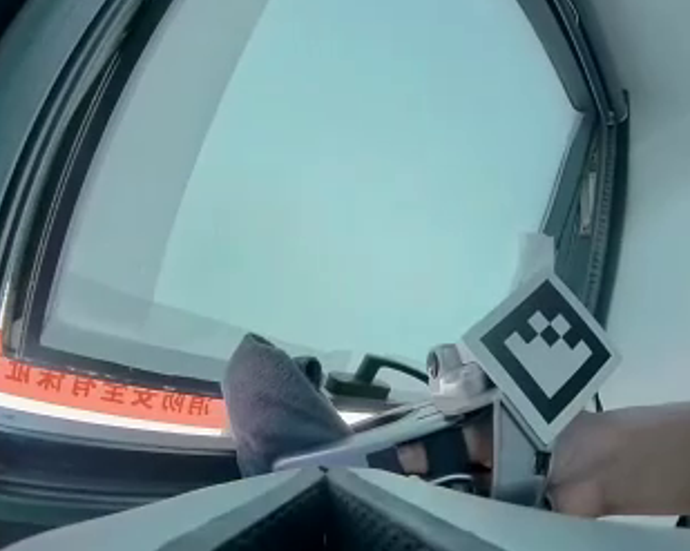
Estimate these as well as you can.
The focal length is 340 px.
pixel of the cloth: x=269, y=404
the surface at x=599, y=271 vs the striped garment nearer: Not found
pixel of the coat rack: Can't see any coat rack
